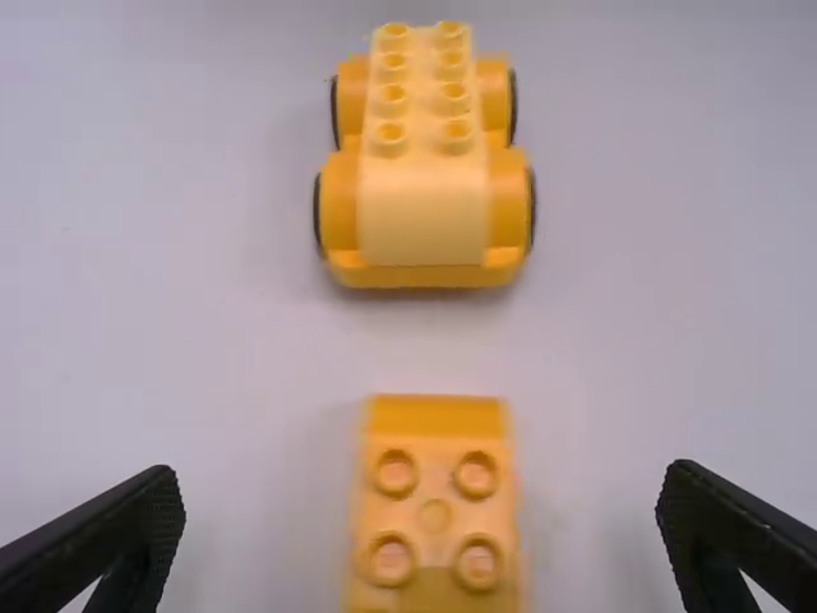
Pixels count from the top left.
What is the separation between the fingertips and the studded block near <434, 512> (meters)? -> The fingertips are 0.004 m from the studded block near <434, 512>.
